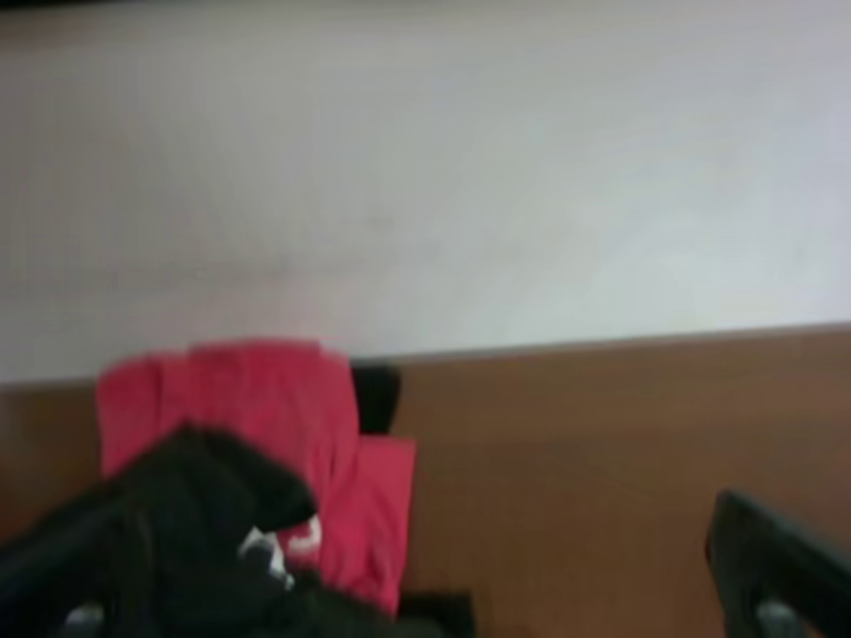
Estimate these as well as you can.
**Question:** Operator question: is the black garment at (x=126, y=564) on the right of the gripper?
**Answer:** No

